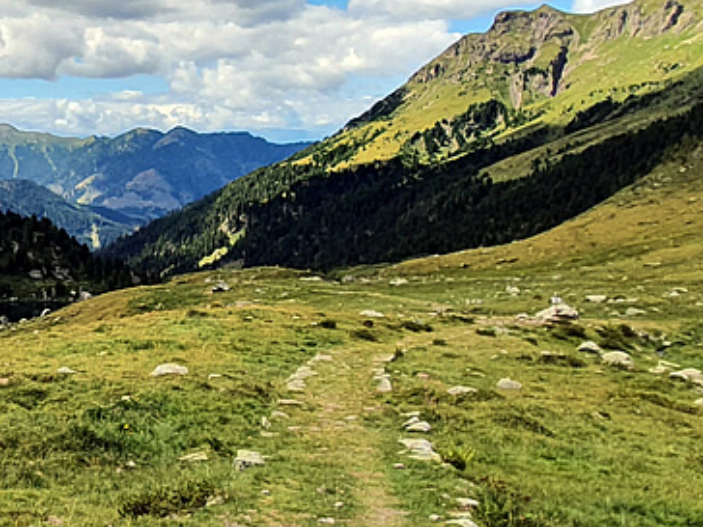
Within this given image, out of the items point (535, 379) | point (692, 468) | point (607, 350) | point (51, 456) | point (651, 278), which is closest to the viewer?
point (51, 456)

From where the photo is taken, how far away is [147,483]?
59.9 feet

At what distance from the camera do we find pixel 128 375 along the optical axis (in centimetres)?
2740

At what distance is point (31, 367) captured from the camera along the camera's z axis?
28438 mm

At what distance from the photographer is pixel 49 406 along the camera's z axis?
75.2 ft

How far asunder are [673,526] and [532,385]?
12.1 m

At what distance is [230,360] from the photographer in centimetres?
3182

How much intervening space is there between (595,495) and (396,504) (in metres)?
4.08

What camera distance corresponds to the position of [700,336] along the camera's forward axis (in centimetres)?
4629

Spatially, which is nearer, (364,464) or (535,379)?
(364,464)

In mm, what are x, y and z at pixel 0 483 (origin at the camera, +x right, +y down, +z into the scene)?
(-7961, 5264, 17288)

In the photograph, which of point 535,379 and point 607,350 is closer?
point 535,379

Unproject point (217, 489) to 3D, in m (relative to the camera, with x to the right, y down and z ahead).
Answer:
(-3.08, 5.06, 18.19)

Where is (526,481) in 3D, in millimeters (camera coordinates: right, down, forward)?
(3105, 4757, 20475)

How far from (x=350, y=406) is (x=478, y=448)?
5.15 metres

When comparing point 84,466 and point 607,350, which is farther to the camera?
point 607,350

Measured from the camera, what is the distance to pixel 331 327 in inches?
1647

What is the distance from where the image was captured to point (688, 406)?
29.1 meters

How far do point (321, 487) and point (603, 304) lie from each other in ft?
145

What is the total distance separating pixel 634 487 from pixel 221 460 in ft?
27.9

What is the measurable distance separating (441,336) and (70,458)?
25.1 metres

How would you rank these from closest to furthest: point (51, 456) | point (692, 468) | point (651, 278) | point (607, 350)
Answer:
point (51, 456) < point (692, 468) < point (607, 350) < point (651, 278)

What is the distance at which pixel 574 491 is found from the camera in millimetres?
20172
